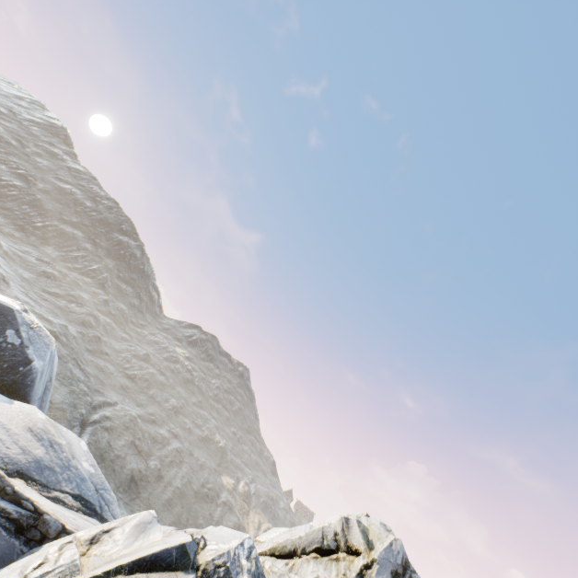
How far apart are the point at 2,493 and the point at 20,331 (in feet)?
35.6

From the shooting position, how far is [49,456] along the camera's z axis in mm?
11085

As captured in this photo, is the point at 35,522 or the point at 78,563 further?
the point at 35,522

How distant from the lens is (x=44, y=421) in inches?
492

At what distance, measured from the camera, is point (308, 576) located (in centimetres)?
644

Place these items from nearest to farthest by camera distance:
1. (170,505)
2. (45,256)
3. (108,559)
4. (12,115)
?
(108,559) → (170,505) → (45,256) → (12,115)

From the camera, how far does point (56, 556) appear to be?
5.81 meters

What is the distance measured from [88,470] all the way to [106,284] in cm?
6942

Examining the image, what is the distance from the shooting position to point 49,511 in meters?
7.04

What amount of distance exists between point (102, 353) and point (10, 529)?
48231 millimetres

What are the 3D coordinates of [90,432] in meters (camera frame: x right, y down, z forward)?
(-19.23, 13.88, 28.35)

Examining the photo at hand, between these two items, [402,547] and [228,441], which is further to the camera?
[228,441]

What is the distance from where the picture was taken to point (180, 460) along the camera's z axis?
40637mm

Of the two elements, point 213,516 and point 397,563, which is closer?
point 397,563

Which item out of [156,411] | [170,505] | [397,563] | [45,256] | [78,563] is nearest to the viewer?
[78,563]

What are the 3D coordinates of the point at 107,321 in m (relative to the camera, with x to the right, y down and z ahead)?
(-37.14, 6.75, 59.92)

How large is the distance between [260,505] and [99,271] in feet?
207

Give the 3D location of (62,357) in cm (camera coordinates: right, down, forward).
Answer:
(-2617, 794, 3380)

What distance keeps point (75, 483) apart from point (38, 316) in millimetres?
33191

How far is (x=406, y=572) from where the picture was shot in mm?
6397

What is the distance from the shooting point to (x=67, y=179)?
7970 centimetres

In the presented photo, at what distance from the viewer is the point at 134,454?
32675 mm

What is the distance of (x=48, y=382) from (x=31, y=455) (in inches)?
355
